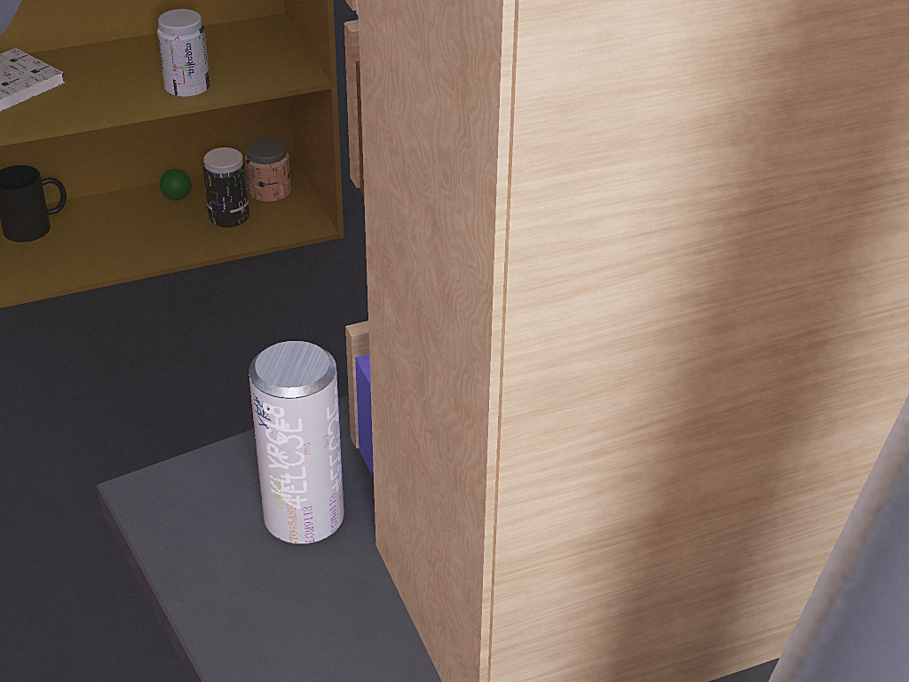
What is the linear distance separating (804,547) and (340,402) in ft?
1.232

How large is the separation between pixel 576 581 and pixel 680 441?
0.096 m

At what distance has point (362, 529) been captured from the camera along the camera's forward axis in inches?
37.05

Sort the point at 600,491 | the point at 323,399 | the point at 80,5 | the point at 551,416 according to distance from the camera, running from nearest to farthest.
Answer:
the point at 551,416 → the point at 600,491 → the point at 323,399 → the point at 80,5

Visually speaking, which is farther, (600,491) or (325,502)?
(325,502)

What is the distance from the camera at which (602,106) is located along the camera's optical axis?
1.844 ft

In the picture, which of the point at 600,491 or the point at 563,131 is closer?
the point at 563,131

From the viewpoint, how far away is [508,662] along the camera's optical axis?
759mm

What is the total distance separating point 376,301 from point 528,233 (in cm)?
21.5

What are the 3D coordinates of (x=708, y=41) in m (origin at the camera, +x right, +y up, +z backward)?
(0.101, 0.118, -0.563)

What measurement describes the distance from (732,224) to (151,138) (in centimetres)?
205.4

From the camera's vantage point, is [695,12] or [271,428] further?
[271,428]

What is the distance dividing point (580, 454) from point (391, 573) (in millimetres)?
262

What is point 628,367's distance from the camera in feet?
2.158

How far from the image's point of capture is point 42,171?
250.8 cm

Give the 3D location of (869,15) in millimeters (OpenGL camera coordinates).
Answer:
(171, 134, -587)

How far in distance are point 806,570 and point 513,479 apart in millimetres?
234

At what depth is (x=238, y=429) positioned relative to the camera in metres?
2.099

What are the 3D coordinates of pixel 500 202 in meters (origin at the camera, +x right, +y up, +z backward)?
(0.018, 0.056, -0.576)

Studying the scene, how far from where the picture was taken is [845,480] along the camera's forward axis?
77.8 cm

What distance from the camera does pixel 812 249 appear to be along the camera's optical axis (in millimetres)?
658

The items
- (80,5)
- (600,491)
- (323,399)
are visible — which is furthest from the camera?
(80,5)

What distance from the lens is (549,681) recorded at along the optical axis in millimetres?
785
